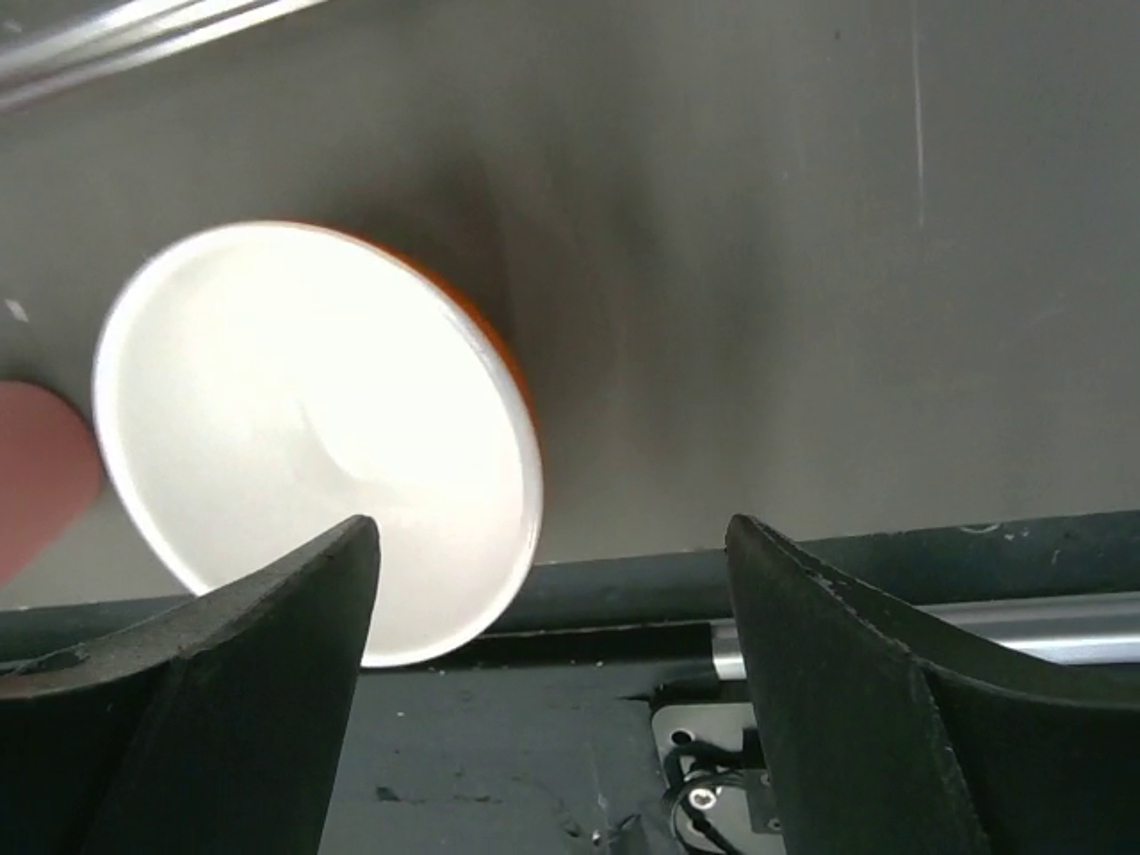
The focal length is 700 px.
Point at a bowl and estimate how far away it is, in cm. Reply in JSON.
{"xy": [312, 430], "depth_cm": 20.8}
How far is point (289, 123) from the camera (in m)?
0.191
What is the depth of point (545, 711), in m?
0.253
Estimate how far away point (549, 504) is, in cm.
22.0
